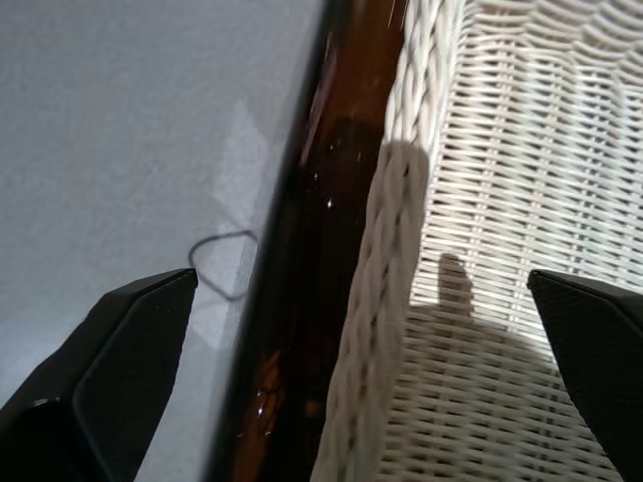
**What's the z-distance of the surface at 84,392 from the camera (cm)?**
6.1cm

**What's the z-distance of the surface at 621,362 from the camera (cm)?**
7.2cm

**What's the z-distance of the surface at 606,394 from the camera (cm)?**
7.6cm

